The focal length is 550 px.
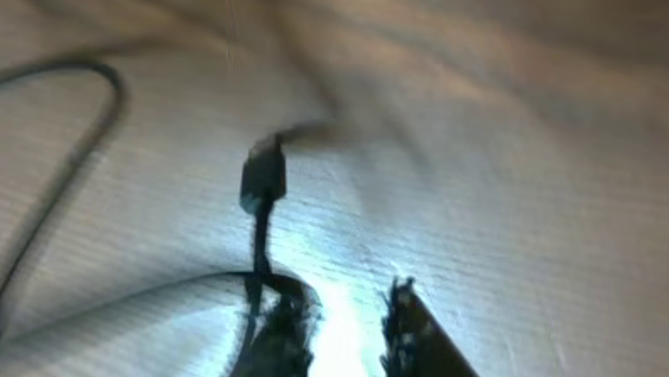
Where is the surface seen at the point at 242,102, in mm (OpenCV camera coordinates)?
(-35, -33, 206)

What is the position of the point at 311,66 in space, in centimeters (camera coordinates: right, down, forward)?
(-0.8, -4.4, 19.7)

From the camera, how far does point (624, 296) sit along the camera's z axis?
0.184 metres

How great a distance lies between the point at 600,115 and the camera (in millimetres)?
177

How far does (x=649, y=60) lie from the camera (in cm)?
17.0

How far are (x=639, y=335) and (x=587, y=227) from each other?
4.0 centimetres

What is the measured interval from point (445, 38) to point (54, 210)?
177 mm

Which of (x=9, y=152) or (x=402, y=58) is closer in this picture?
(x=402, y=58)

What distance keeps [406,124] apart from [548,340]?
0.089m

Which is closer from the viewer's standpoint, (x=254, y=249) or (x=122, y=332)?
(x=254, y=249)

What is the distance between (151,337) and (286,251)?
0.073 meters

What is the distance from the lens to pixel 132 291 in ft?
0.761

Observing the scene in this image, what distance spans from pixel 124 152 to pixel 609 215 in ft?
0.598

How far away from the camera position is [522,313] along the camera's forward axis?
19.4 cm

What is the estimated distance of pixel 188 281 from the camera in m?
0.224

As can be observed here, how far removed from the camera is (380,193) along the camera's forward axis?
7.83 inches

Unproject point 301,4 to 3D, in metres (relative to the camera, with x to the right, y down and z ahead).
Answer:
(-0.012, -0.067, 0.195)

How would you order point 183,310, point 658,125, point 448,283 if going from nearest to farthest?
point 658,125 < point 448,283 < point 183,310

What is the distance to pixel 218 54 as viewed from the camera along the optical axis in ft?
0.675

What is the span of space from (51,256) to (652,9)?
0.250 meters

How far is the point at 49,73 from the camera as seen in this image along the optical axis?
0.740ft

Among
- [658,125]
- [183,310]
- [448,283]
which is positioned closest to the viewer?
[658,125]
